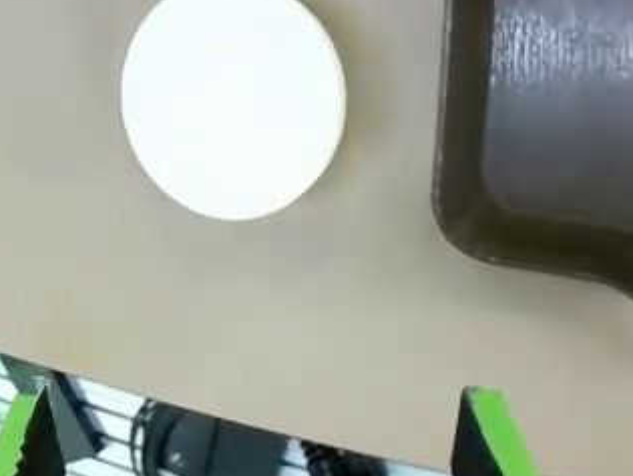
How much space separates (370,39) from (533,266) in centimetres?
13.4

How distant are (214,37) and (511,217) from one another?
0.163 m

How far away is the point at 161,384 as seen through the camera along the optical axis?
448mm

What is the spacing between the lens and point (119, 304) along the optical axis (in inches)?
17.39

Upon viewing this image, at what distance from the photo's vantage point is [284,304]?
1.322ft

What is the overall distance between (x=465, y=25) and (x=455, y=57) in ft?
0.052

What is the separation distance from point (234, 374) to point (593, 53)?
26.7 cm

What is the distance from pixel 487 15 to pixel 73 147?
25.4 cm

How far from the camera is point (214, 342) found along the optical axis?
425mm

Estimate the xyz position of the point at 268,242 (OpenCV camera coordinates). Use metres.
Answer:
(-0.026, 0.002, 0.396)

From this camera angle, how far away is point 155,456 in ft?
2.056

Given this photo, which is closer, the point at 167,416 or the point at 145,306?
the point at 145,306

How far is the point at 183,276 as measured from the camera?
16.54 inches

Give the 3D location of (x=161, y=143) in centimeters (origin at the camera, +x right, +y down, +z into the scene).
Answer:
(-7.4, -4.5, 34.4)

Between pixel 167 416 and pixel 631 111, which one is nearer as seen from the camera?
pixel 631 111

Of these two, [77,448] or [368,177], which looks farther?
[77,448]

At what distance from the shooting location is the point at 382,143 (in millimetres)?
361

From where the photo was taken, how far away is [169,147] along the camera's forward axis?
34.4 centimetres

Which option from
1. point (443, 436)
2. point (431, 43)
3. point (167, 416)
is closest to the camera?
point (431, 43)

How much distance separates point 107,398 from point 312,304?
1.117ft

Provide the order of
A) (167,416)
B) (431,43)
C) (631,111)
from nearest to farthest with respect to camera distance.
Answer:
(631,111) → (431,43) → (167,416)

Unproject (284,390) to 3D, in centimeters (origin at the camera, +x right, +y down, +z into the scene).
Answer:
(-1.8, 8.9, 41.7)

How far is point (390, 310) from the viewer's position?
38.3cm
